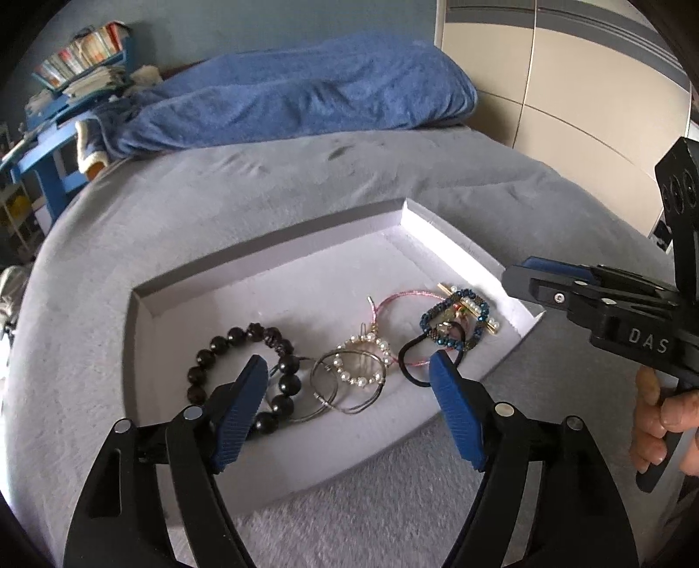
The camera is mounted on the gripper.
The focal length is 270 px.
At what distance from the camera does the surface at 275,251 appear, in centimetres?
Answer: 23.5cm
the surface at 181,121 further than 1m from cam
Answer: no
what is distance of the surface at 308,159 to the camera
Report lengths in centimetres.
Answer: 47.2cm
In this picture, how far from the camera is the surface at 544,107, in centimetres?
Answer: 83.6cm
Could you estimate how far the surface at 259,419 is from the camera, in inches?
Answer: 5.5in
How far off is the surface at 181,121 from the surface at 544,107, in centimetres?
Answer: 154.3cm
